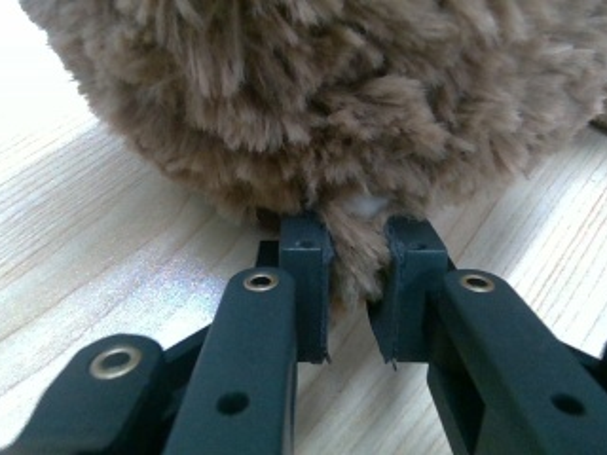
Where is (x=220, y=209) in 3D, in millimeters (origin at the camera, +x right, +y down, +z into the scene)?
(-20, -4, 100)

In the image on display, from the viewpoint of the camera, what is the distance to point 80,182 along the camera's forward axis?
0.127m

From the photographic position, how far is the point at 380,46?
7.1 cm

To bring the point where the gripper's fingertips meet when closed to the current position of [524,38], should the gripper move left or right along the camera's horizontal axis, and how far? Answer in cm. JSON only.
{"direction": "right", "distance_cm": 2.6}

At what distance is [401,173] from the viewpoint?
0.277 ft

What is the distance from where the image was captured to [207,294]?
0.369ft

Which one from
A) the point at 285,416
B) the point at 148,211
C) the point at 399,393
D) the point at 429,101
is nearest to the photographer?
the point at 285,416

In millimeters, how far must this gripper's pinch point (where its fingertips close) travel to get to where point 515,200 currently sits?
59

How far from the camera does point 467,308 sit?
2.59 inches

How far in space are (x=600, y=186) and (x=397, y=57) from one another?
0.345 ft

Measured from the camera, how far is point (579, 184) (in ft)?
0.439

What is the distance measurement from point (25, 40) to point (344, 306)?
0.154 meters

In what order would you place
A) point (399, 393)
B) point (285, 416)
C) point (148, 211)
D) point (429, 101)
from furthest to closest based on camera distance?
point (148, 211), point (399, 393), point (429, 101), point (285, 416)

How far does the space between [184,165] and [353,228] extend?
3.8cm

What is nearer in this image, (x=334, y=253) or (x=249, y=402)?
(x=249, y=402)

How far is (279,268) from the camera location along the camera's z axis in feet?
0.262

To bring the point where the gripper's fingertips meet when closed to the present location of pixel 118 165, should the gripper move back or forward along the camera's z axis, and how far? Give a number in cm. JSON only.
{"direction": "forward", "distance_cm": 2.0}

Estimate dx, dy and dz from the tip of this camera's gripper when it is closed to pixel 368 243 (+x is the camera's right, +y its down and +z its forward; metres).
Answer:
(0.000, 0.001, -0.026)

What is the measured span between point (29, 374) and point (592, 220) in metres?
0.166

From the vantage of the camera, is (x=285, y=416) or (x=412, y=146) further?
(x=412, y=146)

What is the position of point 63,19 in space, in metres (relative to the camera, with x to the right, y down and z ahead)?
(-0.044, -0.038, 0.077)

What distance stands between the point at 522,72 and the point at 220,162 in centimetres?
6.3

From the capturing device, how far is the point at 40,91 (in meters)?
0.143

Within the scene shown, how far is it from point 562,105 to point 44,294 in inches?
5.30

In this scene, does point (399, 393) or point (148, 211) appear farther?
point (148, 211)

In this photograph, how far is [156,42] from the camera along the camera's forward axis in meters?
0.071

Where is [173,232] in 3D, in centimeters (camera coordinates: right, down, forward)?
(-3.8, 0.1, 12.1)
